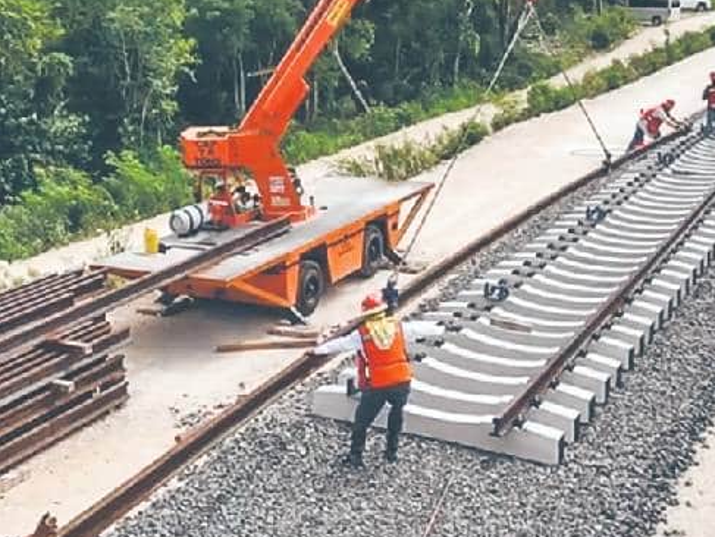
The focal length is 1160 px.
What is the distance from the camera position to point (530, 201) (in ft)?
59.9

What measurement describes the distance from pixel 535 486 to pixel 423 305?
435 cm

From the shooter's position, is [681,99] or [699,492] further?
[681,99]

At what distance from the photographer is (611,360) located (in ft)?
32.7

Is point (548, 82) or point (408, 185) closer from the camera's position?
point (408, 185)

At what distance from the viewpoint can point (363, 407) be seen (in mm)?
8345

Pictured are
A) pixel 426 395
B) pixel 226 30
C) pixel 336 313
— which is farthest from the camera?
pixel 226 30

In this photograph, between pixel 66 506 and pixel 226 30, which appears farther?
pixel 226 30

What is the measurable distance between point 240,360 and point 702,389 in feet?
14.8

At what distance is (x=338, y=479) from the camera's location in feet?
26.9

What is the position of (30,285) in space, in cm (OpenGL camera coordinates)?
(-338, -17, -1224)

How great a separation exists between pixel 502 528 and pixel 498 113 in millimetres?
19846

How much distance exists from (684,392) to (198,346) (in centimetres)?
502

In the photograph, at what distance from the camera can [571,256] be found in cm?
1343

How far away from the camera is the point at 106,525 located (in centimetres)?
769

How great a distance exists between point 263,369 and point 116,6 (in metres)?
15.5

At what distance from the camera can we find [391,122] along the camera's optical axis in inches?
1102

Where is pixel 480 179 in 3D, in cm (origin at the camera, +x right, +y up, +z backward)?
(216, 155, -2027)

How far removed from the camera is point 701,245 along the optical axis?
535 inches

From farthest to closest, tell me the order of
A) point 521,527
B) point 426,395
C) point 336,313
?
1. point 336,313
2. point 426,395
3. point 521,527

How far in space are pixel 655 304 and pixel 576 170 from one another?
9.50 meters

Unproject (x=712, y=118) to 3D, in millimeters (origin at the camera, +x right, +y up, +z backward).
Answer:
(6686, 2835, -21575)

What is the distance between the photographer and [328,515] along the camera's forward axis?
25.1ft
